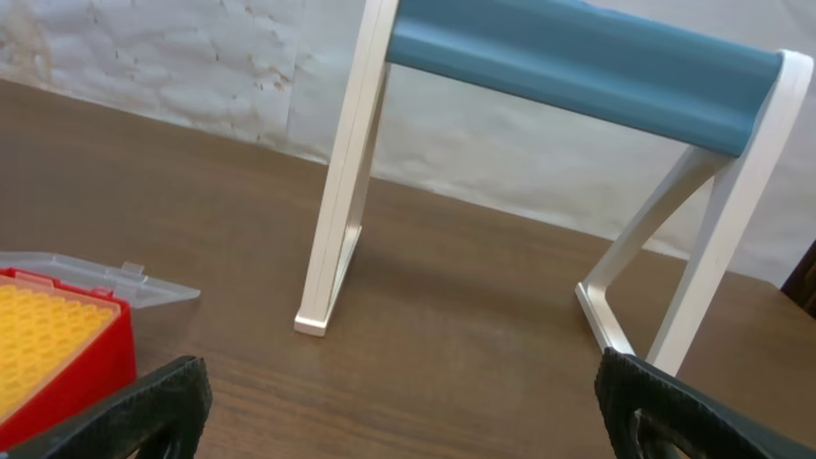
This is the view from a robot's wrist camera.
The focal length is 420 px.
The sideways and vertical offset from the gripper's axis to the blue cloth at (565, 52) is 10.4 cm to the right and 4.7 cm up.
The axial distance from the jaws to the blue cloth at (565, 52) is 23.6 cm.
